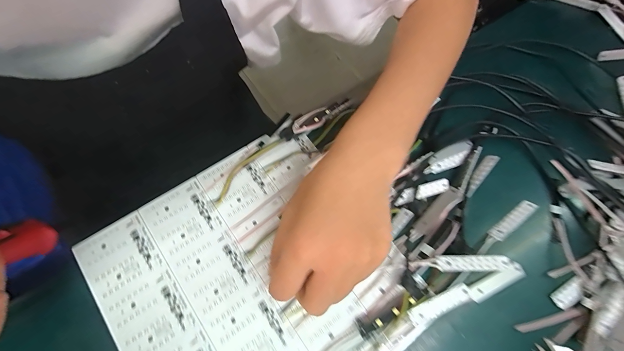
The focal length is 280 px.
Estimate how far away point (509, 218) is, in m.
0.276
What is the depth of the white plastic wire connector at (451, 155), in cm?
29.4
